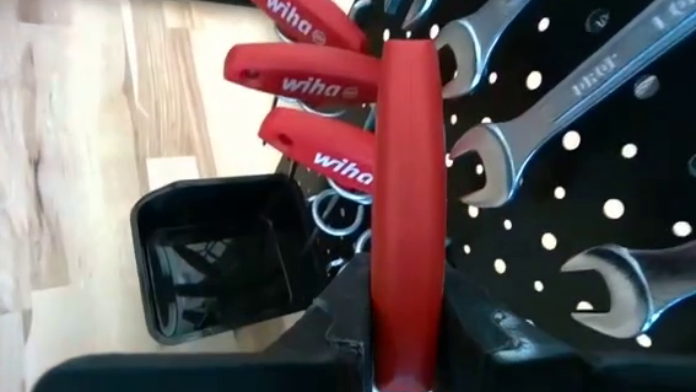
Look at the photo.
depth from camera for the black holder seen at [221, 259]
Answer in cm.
29.8 cm
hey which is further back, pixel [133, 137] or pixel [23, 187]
pixel [133, 137]
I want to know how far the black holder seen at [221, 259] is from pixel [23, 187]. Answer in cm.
17.7 cm
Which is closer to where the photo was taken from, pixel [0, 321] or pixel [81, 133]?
pixel [0, 321]
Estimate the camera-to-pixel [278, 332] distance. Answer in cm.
34.6 cm
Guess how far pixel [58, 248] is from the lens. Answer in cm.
31.3 cm
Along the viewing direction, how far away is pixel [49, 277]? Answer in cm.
30.1 cm
